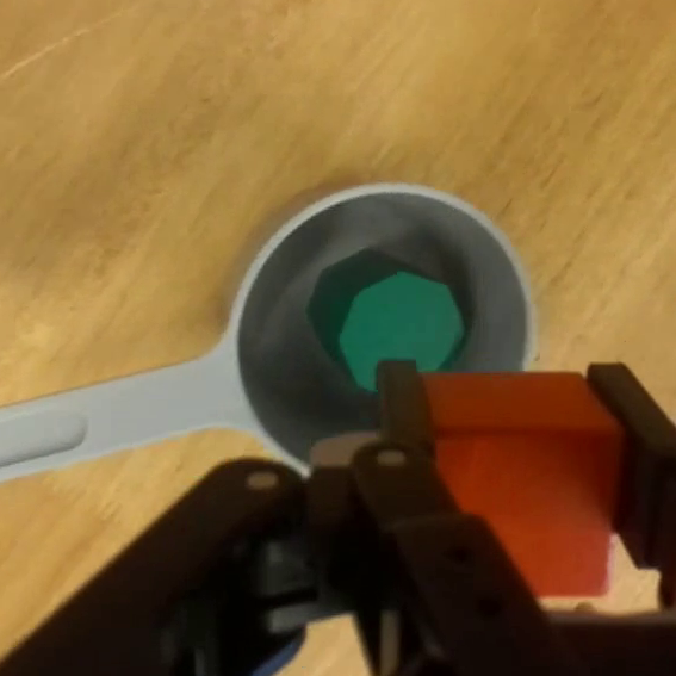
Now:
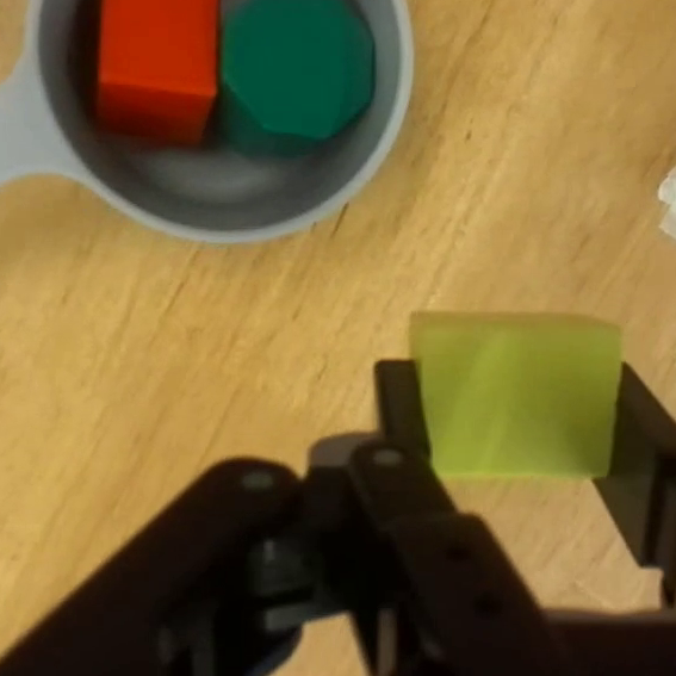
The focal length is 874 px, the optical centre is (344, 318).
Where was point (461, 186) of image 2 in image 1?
hidden
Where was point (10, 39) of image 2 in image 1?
[169, 247]
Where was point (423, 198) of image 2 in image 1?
hidden
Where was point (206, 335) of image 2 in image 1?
hidden
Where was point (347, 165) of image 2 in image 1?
hidden
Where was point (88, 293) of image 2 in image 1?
[200, 464]
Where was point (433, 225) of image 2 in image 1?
hidden
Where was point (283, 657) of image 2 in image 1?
on the gripper
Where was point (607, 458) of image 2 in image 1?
on the gripper
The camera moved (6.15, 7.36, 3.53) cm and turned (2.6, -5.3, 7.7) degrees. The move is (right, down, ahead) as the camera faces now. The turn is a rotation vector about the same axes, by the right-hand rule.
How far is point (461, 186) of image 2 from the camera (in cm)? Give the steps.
In image 1: hidden, so can't triangulate
Depth by eye: about 27.3 cm
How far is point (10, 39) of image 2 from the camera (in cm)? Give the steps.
In image 1: (169, 247)
Lens distortion: small
With the camera's turn undone = (169, 247) rotated by (-2.6, 5.3, -7.7) degrees = (247, 306)
Parallax in y = 306 - 39 = 267 px
Pixels from centre = 306 - 318 = -12 px
Depth = (focal length * move down - pixels from centre * move ahead) / parallax = (874 * 7.36 - (-12) * 3.53) / 267 = (6432.64 - (-42.36)) / 267 = 6475 / 267 = 24.3 cm
